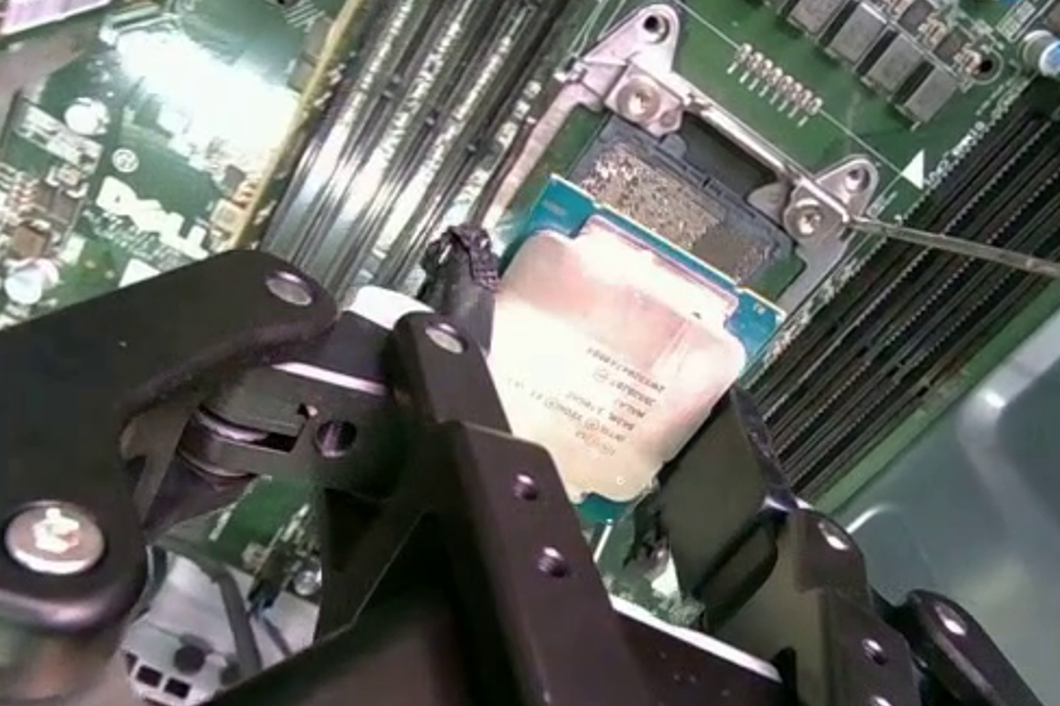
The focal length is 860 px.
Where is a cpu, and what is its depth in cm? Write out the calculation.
Pixel: (628, 348)
Opposite edges: (498, 290), (702, 419)
Span in the image = sqrt((702 - 498)^2 + (419 - 290)^2) = 241 px
Actual span: about 4.3 cm
Distance = focal length * actual span / span in the image = 860 * 4.3 / 241 = 15.3 cm
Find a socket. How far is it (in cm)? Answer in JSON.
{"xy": [704, 187], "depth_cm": 19.0}
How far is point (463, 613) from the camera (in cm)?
7.8
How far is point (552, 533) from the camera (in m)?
0.084
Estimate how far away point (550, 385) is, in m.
0.150
